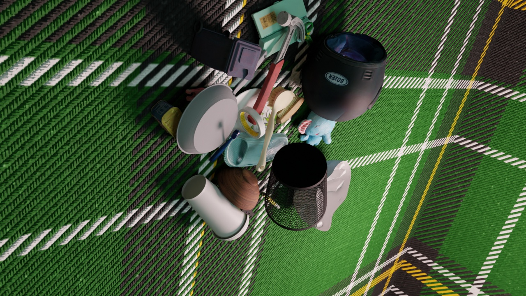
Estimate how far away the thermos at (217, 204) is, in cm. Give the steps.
Edge pixels: (185, 182), (242, 235)
Real size across the view: about 23.0 cm
Size in pixels = sqrt((242 - 185)^2 + (235 - 182)^2) = 78 px
Focal length: about 380 px
Distance = focal length * real size / size in pixels = 380 * 23.0 / 78 = 112.1 cm
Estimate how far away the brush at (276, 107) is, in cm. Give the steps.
Edge pixels: (288, 90), (255, 169)
Real size across the view: about 24.4 cm
Size in pixels = sqrt((288 - 255)^2 + (169 - 90)^2) = 86 px
Distance = focal length * real size / size in pixels = 380 * 24.4 / 86 = 107.8 cm
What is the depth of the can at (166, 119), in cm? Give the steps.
Edge pixels: (150, 109), (176, 135)
Real size across the view: about 8.7 cm
Size in pixels = sqrt((176 - 150)^2 + (135 - 109)^2) = 37 px
Distance = focal length * real size / size in pixels = 380 * 8.7 / 37 = 89.4 cm
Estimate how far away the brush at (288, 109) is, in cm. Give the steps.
Edge pixels: (302, 97), (276, 123)
Real size across the view: about 11.6 cm
Size in pixels = sqrt((302 - 276)^2 + (123 - 97)^2) = 37 px
Distance = focal length * real size / size in pixels = 380 * 11.6 / 37 = 119.1 cm
